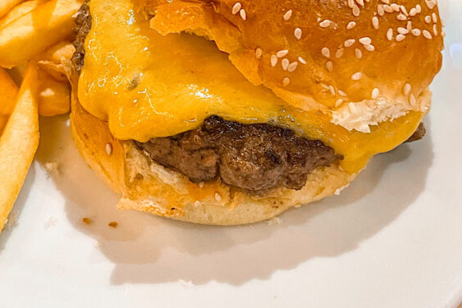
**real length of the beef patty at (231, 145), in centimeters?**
About 11.6 centimeters

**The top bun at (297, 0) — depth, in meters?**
About 0.297 meters

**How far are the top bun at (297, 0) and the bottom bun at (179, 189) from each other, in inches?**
About 2.9 inches

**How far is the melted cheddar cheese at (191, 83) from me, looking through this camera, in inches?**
About 11.8 inches

